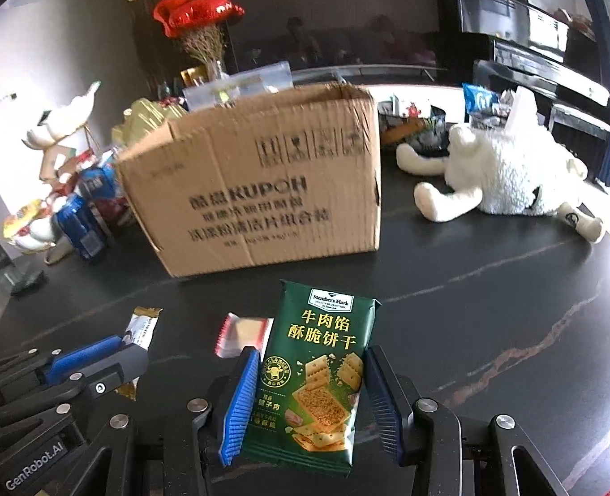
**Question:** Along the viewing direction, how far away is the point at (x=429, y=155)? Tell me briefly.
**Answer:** Somewhere near 413 mm.

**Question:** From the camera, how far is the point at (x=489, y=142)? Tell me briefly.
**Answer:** Roughly 267 mm.

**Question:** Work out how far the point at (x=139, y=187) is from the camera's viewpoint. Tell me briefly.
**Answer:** Maybe 213 mm.

